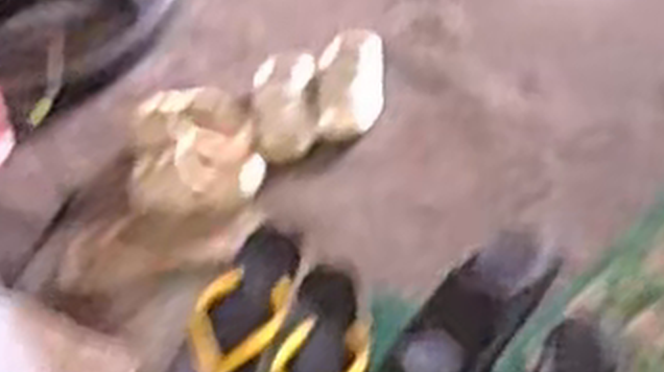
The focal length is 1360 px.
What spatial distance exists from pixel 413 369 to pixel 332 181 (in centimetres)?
34.4

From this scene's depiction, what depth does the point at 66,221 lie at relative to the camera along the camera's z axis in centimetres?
180.0

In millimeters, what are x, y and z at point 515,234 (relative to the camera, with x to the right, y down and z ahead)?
(229, 61, 1690)

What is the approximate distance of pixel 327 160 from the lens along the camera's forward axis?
1826 millimetres

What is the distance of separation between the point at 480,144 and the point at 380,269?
23.1cm

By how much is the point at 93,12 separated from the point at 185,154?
0.314 metres

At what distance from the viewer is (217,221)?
176.2 centimetres

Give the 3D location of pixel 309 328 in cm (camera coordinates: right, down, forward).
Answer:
(-2.6, 17.1, 162.7)

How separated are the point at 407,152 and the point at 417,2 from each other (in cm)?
25.7

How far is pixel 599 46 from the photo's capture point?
1.840 metres

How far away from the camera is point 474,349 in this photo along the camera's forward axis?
1563 millimetres

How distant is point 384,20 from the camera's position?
1949 millimetres

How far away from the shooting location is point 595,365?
147.4cm

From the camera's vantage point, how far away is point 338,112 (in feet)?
6.041

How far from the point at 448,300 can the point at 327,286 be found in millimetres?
182

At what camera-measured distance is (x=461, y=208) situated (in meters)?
1.799

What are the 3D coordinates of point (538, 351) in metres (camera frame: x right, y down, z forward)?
(0.238, 0.192, 1.562)

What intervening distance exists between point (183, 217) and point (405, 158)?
31.0cm
